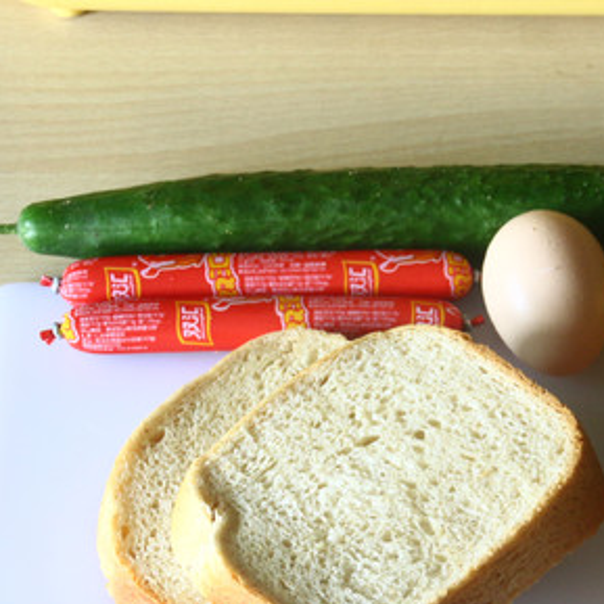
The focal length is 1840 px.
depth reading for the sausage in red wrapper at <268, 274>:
650 millimeters
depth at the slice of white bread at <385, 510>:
582 millimeters
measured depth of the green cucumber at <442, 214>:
649 millimeters
